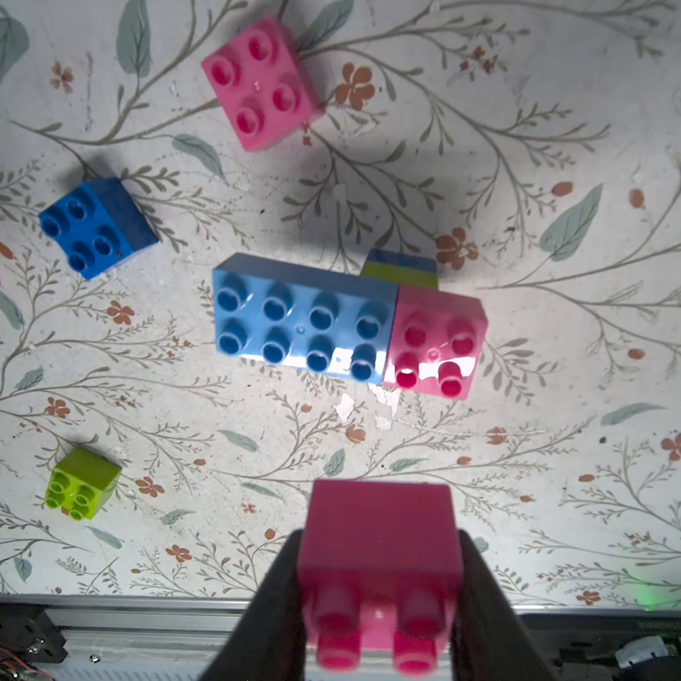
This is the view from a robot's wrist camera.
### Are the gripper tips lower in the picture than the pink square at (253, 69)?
yep

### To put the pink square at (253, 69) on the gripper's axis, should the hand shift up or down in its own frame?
up

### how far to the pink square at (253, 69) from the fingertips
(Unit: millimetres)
153 millimetres

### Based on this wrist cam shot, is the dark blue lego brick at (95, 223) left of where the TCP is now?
yep

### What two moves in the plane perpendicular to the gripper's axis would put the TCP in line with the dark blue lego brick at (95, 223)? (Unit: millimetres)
left 128 millimetres, then up 54 millimetres

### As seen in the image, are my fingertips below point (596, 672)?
nope

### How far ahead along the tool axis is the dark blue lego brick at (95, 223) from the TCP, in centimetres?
10.6 centimetres

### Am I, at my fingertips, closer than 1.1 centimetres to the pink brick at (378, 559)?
nope

